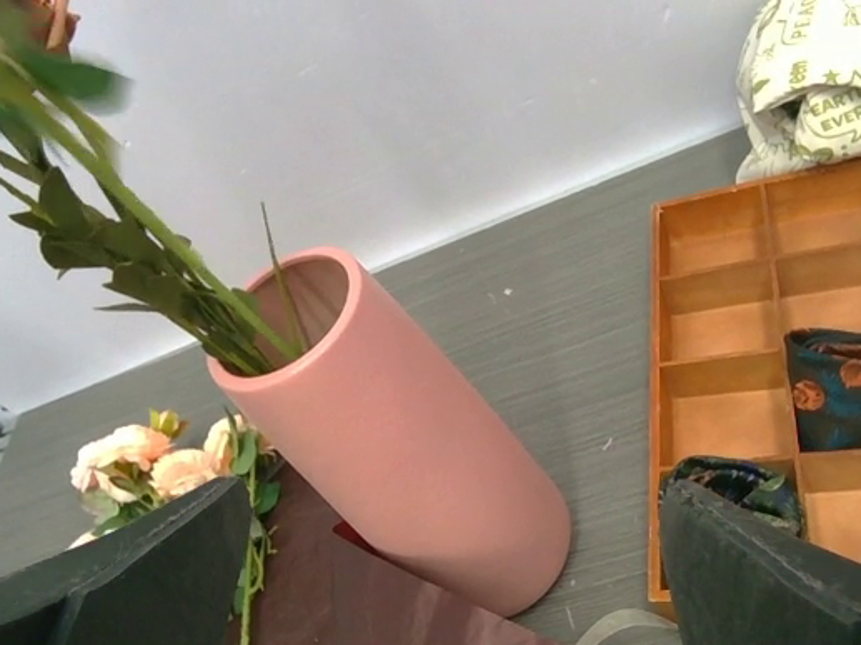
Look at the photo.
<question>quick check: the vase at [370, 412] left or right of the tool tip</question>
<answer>Left.</answer>
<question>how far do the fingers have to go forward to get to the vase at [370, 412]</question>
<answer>About 0.135m.</answer>
